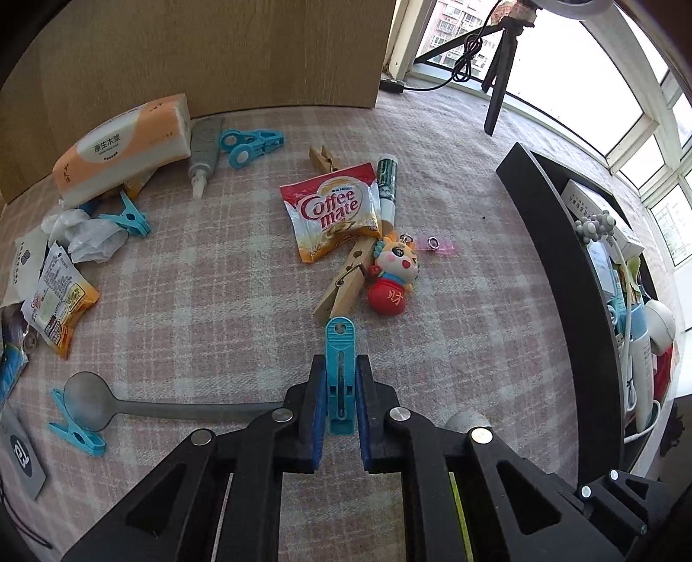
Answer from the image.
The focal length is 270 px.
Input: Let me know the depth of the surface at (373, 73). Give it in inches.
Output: 7.8 inches
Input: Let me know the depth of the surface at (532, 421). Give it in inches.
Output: 5.4 inches
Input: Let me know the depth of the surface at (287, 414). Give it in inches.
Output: 2.9 inches
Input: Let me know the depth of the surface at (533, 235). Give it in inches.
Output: 7.8 inches
